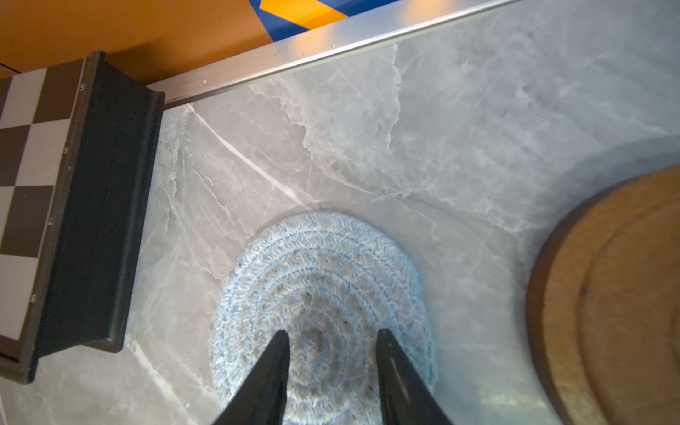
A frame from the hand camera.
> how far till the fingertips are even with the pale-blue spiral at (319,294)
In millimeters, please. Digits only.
18
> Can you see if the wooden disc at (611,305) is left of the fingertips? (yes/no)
No.
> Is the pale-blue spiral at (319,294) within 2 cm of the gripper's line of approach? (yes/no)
Yes.
